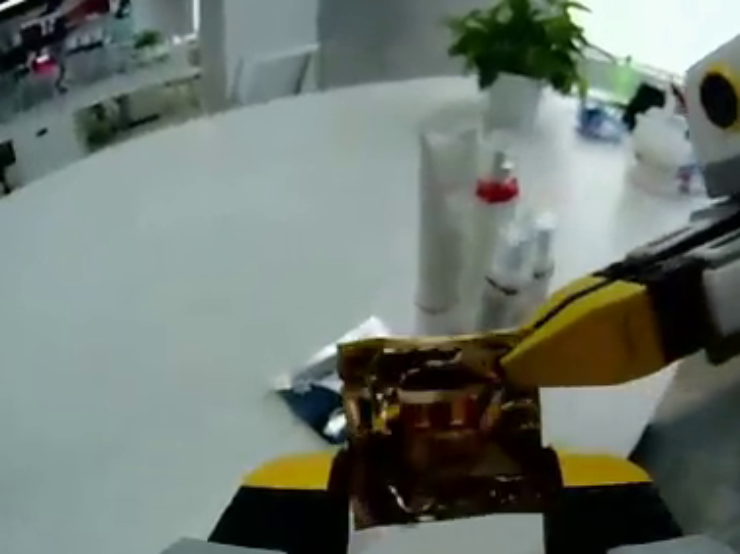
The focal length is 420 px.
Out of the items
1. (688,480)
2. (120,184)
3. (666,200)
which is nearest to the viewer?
(688,480)

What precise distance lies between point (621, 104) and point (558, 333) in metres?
1.620

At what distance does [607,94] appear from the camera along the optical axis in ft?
4.365

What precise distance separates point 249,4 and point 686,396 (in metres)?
2.817

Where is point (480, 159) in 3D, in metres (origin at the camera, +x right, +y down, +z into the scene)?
(0.083, -0.090, 0.301)

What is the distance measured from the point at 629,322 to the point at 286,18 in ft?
9.600

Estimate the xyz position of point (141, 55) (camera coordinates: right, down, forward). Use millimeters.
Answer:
(-2615, -2370, 3592)

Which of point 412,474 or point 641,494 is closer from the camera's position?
point 641,494

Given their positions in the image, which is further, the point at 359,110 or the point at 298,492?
the point at 359,110

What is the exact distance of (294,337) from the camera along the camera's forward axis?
370 mm

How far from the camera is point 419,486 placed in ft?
0.375

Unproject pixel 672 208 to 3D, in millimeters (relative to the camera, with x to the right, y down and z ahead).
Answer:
(529, -123, 584)

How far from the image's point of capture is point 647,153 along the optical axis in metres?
0.620

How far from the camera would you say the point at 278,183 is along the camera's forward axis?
0.643 m

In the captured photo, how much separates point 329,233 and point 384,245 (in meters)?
0.073

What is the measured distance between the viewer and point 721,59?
0.100m

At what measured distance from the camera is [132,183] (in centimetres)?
69.0

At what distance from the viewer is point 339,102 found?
1.095m

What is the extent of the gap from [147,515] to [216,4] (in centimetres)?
279.1

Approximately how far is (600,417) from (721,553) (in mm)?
275

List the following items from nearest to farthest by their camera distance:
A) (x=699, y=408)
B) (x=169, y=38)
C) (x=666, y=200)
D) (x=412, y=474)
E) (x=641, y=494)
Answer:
(x=641, y=494), (x=412, y=474), (x=699, y=408), (x=666, y=200), (x=169, y=38)

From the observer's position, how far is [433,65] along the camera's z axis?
2565 millimetres

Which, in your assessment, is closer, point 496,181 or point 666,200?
point 496,181
